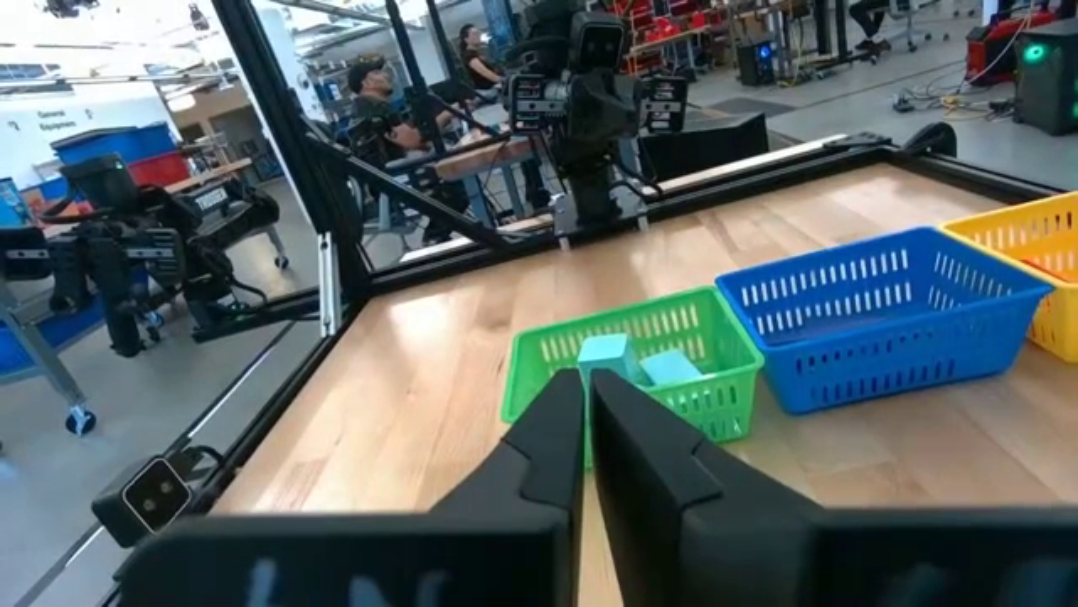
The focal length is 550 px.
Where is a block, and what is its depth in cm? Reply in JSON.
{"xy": [667, 368], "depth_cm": 34.9}
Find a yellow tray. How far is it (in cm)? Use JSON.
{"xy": [1028, 233], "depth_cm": 36.3}
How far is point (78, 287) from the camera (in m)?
0.662
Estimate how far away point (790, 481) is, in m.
0.284
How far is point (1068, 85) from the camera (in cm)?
272.0
